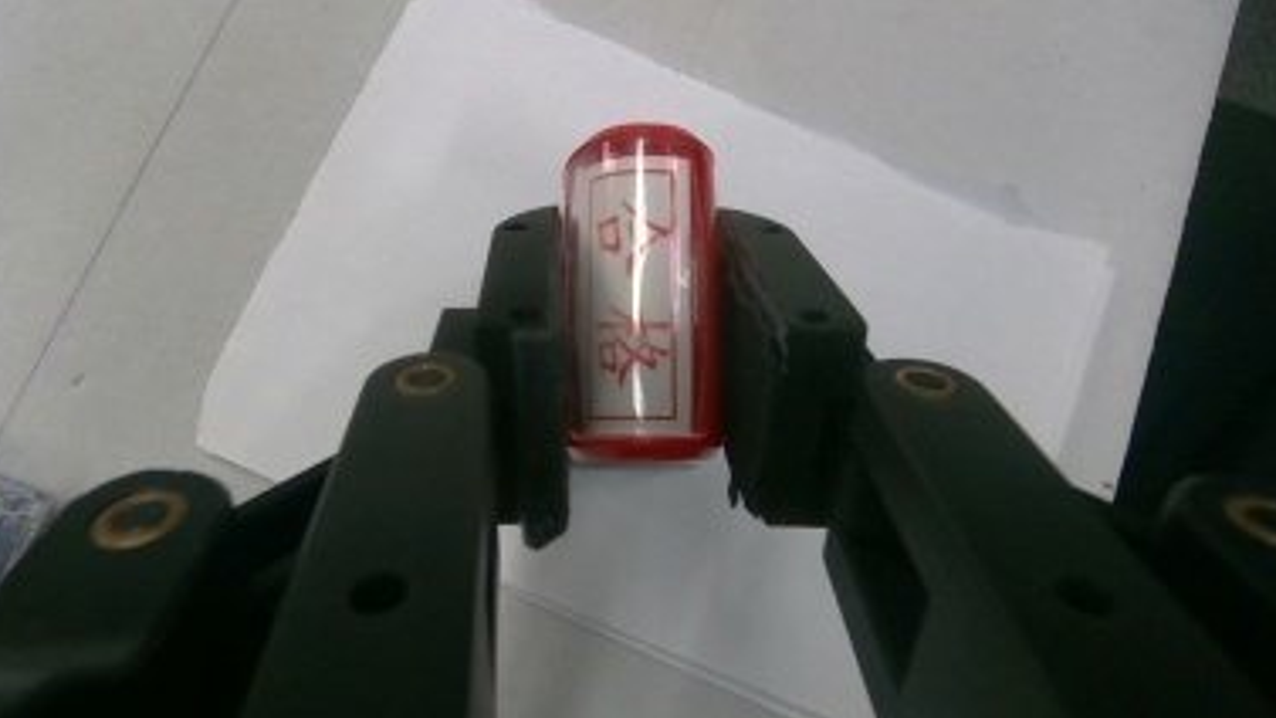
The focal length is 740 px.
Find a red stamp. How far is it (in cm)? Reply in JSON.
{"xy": [638, 299], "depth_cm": 10.1}
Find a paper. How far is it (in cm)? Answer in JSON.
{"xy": [377, 225], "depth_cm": 14.1}
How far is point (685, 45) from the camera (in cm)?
15.4
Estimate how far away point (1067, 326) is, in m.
0.15
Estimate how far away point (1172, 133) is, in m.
0.16
